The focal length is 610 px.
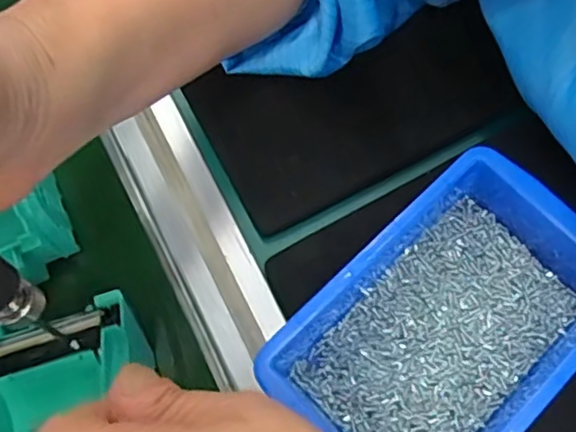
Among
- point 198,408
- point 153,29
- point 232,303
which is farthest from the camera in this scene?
point 232,303

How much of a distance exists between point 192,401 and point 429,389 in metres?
0.11

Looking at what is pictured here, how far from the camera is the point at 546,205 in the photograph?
261mm

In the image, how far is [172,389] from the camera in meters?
0.23

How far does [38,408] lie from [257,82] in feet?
0.65

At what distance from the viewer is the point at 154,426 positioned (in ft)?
0.68

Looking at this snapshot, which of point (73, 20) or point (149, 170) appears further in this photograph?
point (149, 170)

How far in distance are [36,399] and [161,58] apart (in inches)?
7.00

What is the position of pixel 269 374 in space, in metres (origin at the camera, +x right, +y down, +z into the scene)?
(-0.006, 0.064, 0.251)

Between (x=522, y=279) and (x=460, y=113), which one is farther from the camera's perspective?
(x=460, y=113)

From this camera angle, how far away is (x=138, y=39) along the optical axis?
9.39 inches

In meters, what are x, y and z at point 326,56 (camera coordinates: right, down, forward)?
(0.020, -0.079, 0.302)

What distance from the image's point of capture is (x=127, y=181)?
35.7 centimetres

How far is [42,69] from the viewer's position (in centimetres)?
20.8

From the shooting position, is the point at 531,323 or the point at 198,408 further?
the point at 531,323

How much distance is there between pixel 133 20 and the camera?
0.23 m

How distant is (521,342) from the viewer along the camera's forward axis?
275mm

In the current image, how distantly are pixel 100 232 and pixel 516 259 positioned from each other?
0.23 m

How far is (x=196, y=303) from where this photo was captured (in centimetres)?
33.5

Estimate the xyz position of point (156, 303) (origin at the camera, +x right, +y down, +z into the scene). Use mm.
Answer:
(-72, 49, 358)

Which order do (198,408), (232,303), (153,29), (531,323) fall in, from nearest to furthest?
(198,408) < (153,29) < (531,323) < (232,303)
